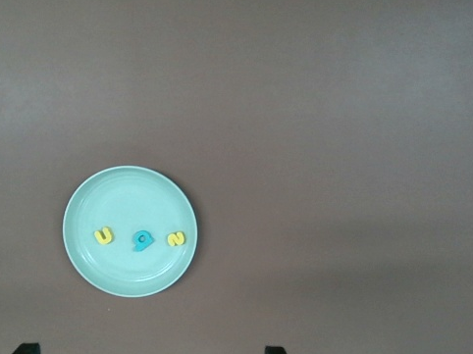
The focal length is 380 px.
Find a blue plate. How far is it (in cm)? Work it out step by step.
Position in the image: (131, 200)
Edge pixels: (63, 231), (196, 231)
Span in pixels = 196 - 63 = 133 px
True span: about 19.7 cm
Distance from the camera = focal length * true span / span in pixels = 380 * 19.7 / 133 = 56.3 cm
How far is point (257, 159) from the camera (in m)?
0.55
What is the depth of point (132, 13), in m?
0.52
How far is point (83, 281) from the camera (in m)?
0.60
